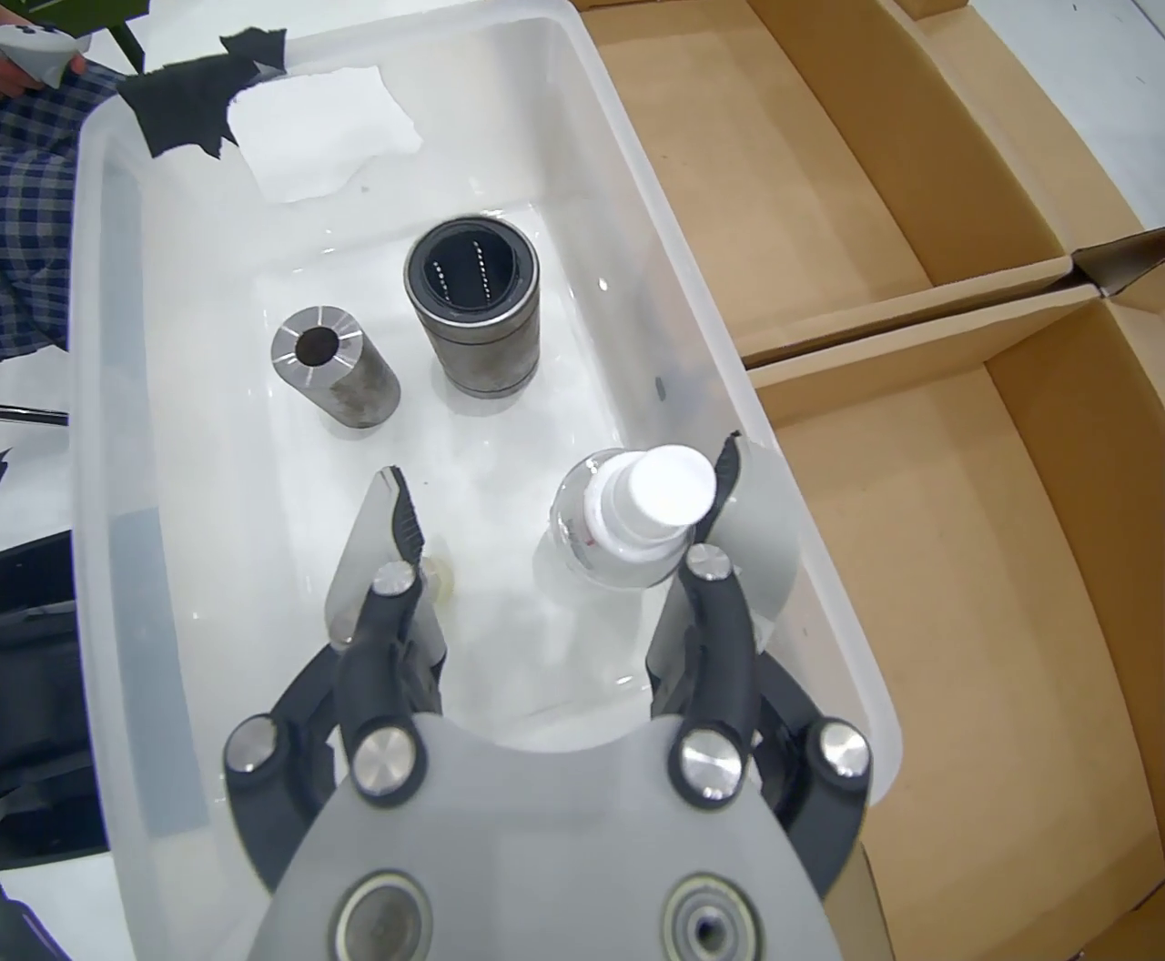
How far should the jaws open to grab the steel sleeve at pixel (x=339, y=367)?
approximately 1.4 inches
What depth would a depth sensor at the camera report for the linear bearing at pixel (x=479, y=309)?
approximately 6.4 inches
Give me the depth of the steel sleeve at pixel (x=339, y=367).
approximately 6.9 inches
